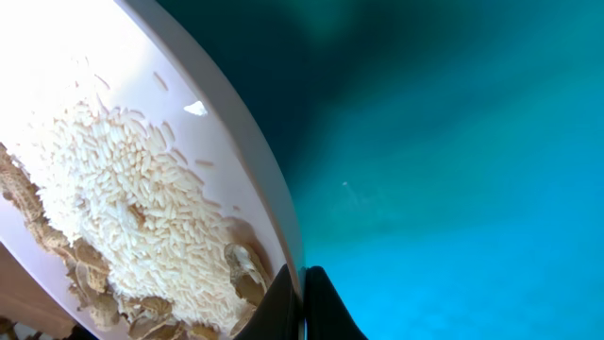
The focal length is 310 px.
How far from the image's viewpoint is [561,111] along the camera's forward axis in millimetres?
107

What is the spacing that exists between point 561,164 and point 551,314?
0.305ft

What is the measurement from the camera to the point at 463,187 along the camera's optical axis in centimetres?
13.2

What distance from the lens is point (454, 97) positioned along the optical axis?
0.371 ft

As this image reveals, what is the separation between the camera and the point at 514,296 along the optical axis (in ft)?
0.518

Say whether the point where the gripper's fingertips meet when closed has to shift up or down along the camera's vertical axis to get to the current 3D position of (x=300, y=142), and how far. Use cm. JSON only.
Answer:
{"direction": "up", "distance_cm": 4.7}

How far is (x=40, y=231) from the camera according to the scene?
0.148m

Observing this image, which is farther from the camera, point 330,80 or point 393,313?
point 393,313

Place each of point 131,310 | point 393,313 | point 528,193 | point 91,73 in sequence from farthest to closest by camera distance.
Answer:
point 393,313 → point 131,310 → point 528,193 → point 91,73

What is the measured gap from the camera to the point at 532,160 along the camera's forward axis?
11.8 cm

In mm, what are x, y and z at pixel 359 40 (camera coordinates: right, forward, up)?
(20, 110, 47)

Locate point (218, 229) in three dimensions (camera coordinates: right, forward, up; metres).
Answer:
(-0.031, 0.112, -0.021)

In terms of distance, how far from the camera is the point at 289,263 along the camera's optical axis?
0.078 meters

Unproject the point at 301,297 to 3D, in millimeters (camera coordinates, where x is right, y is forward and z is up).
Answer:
(0, 77, -32)

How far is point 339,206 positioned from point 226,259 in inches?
2.47

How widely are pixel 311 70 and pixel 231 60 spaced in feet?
0.112

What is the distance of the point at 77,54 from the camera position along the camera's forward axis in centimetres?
10.2

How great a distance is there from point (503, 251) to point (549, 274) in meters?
0.025

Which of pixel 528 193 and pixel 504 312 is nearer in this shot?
pixel 528 193

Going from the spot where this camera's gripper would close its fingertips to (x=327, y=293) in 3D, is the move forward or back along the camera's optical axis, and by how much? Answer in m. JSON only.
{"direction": "back", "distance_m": 0.022}

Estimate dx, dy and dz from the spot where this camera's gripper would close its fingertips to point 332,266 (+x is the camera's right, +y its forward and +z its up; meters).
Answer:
(0.018, 0.085, -0.022)

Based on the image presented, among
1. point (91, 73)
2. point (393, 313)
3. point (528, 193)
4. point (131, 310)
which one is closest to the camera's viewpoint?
point (91, 73)

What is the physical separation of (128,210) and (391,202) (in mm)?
116

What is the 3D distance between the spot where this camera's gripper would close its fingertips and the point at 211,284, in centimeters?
4.7

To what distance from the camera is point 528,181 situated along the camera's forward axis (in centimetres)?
12.3

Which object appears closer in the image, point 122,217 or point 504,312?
point 122,217

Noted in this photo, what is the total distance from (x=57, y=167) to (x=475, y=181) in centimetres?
17.8
